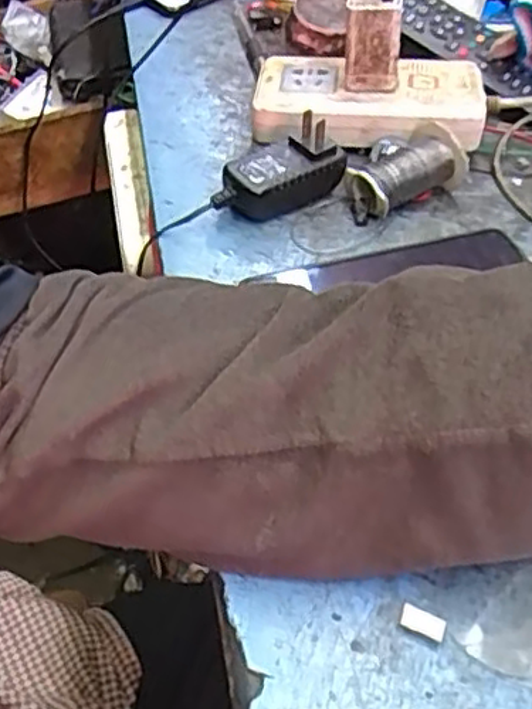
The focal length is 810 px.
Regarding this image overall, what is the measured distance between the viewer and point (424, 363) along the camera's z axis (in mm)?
296

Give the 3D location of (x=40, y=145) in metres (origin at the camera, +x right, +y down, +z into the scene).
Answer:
(-0.221, -0.205, 0.761)

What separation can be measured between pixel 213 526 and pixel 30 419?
0.267ft

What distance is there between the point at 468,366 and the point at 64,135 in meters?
0.576

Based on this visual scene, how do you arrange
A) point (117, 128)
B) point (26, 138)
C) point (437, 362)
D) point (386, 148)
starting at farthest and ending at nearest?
1. point (26, 138)
2. point (117, 128)
3. point (386, 148)
4. point (437, 362)

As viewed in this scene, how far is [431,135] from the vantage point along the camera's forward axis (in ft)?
1.651

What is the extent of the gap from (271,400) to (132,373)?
54 millimetres

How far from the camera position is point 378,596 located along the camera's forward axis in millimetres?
334

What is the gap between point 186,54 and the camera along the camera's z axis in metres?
0.623

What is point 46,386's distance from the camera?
0.310 m

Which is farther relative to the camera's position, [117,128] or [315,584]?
[117,128]

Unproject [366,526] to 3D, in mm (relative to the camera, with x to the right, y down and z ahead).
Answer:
(36, 63, 309)

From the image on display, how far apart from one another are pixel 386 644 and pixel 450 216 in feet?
0.907

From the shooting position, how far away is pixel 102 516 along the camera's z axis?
12.49 inches

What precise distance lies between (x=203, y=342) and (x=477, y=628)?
0.501 ft

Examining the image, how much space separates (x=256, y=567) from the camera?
1.081 feet

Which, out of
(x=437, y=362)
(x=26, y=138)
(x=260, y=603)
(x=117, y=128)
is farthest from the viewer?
(x=26, y=138)

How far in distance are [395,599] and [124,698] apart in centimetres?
28.2

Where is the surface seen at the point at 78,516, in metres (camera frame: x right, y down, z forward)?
(-0.075, 0.064, 0.321)

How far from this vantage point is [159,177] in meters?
0.514

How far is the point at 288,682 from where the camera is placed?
31.0 centimetres

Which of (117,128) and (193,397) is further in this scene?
(117,128)

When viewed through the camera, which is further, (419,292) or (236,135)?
(236,135)
